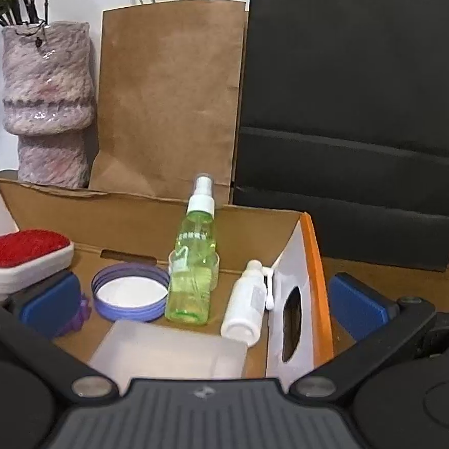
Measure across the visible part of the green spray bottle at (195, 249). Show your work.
Real span: about 3.4 cm
Edge pixels: (174, 248), (216, 251)
Span in pixels = sqrt((216 - 174)^2 + (251 - 248)^2) = 42 px
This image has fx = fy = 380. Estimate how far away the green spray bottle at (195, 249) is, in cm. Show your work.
Depth = focal length * real span / span in pixels = 380 * 3.4 / 42 = 30.8 cm
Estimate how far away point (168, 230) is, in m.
0.35
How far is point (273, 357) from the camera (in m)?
0.23
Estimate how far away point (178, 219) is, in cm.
34.9
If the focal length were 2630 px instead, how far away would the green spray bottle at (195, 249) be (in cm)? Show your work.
Depth = focal length * real span / span in pixels = 2630 * 3.4 / 42 = 212.9 cm
